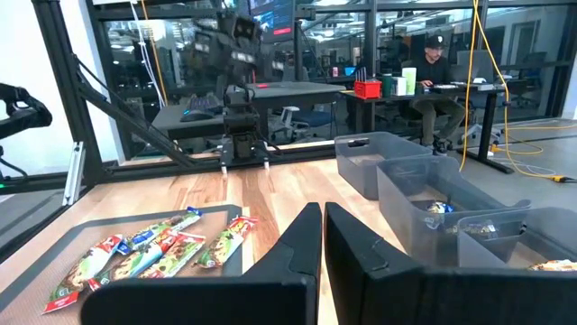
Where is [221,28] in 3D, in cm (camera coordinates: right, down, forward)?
(-15.0, -28.2, 60.9)

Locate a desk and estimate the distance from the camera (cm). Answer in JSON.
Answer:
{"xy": [460, 89], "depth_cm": 259.8}

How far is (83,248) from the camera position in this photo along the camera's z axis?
17.65 inches

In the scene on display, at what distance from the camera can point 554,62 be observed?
408.3cm

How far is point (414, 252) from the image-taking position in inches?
14.68

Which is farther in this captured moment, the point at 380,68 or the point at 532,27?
the point at 532,27

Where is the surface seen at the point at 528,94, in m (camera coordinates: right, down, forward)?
(3.539, -1.037, 4.343)

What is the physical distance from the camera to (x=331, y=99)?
123.7 centimetres

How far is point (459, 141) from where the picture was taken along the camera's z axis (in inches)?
136.29

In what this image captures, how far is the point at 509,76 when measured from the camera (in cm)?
393.8

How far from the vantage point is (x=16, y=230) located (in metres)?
0.512

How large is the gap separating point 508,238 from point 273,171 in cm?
49.8

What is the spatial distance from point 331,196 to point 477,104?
10.813ft

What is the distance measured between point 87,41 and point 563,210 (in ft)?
12.646

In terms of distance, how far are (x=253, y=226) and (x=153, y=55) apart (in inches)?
142.11

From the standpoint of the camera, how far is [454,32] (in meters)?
3.642

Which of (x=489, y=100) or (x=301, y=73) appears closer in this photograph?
(x=301, y=73)

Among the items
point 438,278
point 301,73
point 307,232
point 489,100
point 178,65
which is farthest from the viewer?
point 178,65
